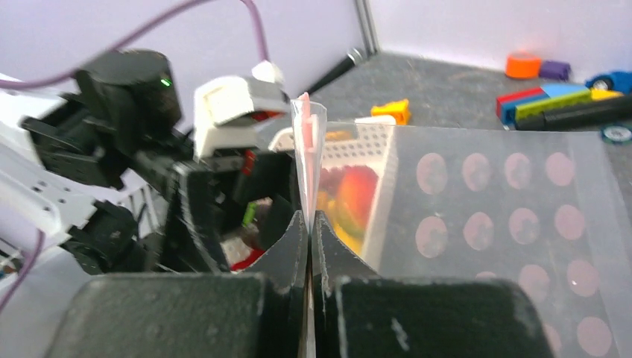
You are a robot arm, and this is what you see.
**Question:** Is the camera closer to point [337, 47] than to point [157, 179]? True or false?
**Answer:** False.

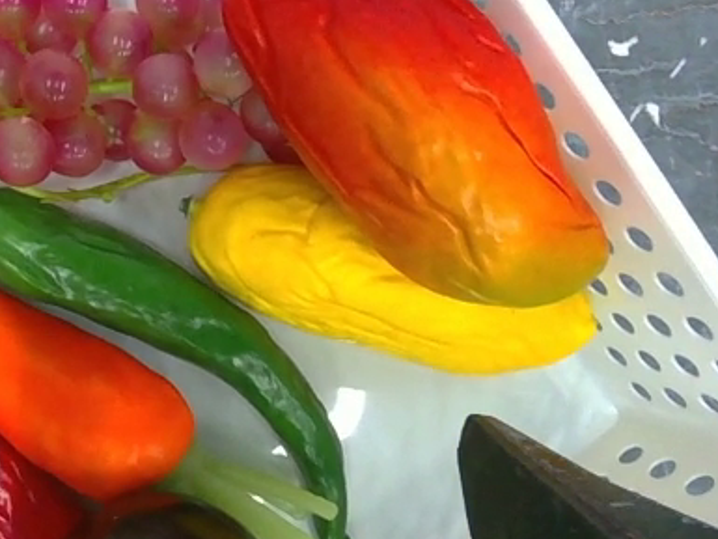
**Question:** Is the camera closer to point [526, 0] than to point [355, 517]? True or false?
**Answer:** True.

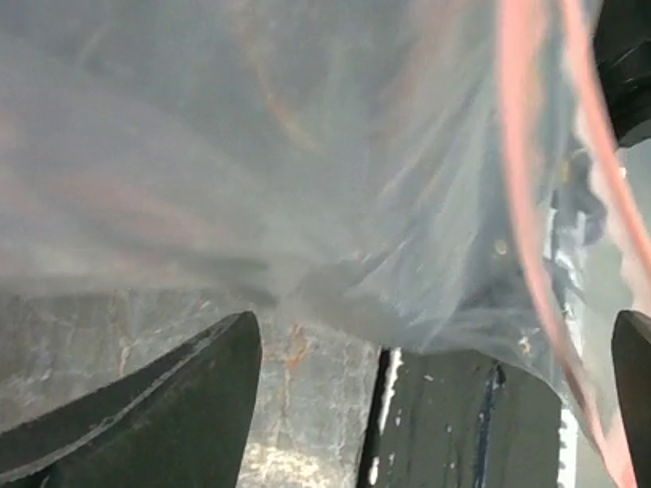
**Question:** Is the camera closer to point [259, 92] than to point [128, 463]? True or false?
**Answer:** False.

